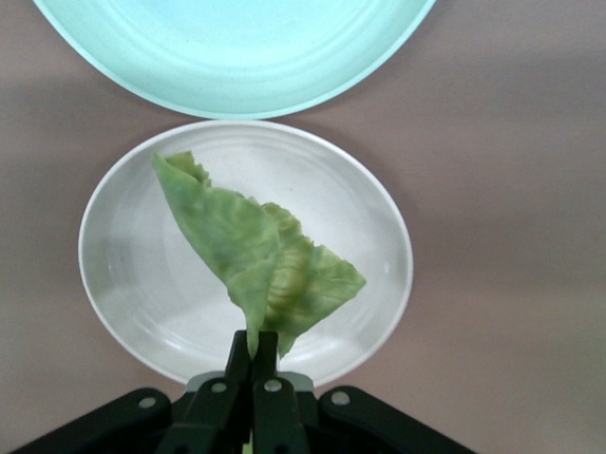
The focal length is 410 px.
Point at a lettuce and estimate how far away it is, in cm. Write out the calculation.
Pixel: (286, 282)
Edge pixels: (171, 155), (314, 324)
Size in the image = √((314 − 171)² + (324 − 155)²) = 221 px
Actual size ≈ 8.4 cm
Depth = focal length × actual size / size in the image = 410 × 8.4 / 221 = 15.6 cm
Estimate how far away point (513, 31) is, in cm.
20.1
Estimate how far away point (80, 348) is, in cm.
30.1
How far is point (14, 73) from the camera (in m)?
0.219
